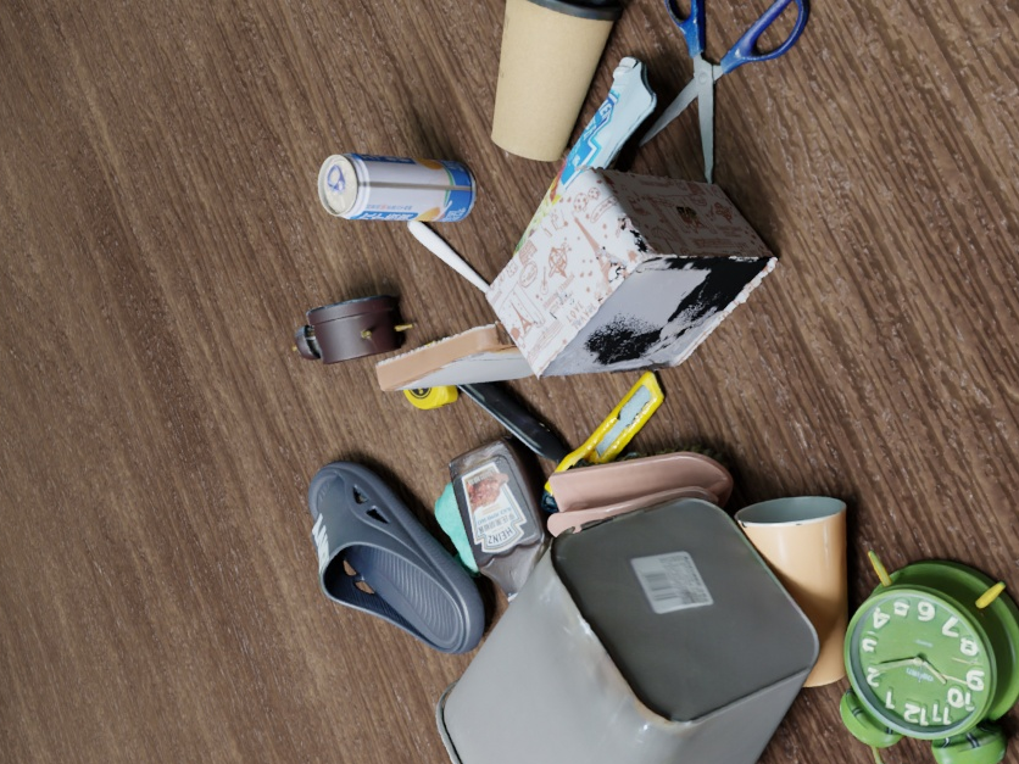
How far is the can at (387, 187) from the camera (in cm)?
95.5
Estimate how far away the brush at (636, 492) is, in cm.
85.9
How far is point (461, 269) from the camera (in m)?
0.99
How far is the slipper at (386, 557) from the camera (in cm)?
106.6
